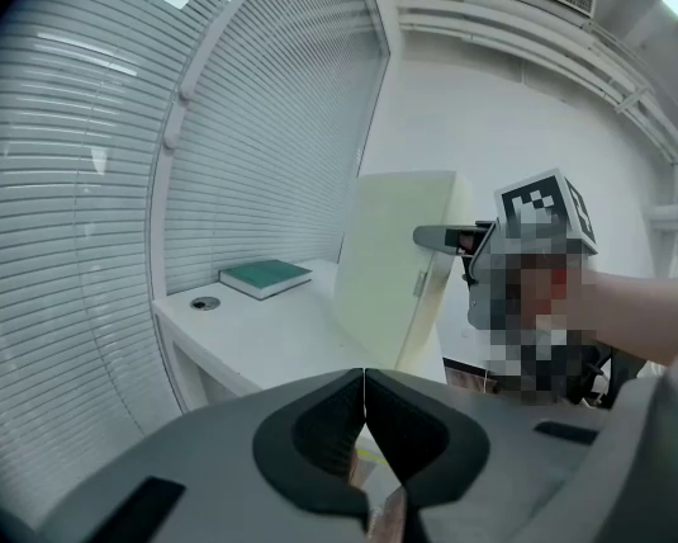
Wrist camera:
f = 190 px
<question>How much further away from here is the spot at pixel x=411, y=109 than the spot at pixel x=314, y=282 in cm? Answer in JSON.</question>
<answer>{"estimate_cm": 38.9}</answer>
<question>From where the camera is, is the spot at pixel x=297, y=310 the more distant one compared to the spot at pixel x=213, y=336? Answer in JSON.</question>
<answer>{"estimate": true}</answer>
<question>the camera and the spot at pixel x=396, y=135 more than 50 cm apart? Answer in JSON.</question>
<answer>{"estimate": true}</answer>
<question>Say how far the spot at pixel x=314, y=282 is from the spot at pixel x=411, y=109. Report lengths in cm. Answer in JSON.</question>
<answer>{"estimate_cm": 137.3}</answer>
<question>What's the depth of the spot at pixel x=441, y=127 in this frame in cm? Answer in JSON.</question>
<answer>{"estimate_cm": 102.7}</answer>
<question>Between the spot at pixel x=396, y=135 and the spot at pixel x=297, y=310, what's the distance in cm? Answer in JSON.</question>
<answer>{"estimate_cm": 133.0}</answer>
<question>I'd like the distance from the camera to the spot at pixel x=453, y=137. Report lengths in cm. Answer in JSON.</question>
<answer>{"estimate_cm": 101.9}</answer>
